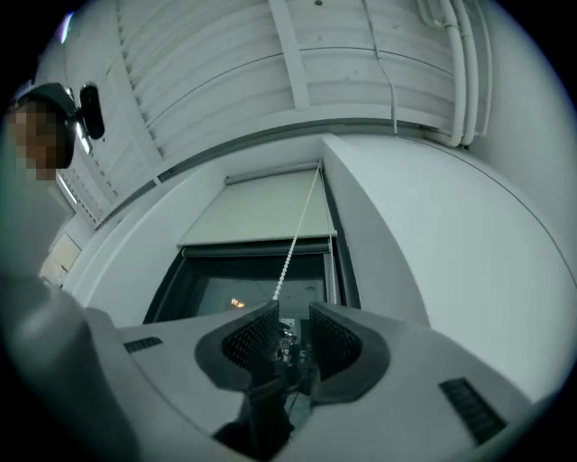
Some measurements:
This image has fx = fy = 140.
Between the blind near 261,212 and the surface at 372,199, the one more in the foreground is the surface at 372,199.
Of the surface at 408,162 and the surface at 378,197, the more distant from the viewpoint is the surface at 408,162.
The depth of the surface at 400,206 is 19.1 centimetres.
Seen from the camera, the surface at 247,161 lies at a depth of 93.6 centimetres.
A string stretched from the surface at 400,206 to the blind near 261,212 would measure 54.2 centimetres.
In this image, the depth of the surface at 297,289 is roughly 40.2 centimetres.
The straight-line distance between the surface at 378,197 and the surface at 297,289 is 33.4 centimetres.
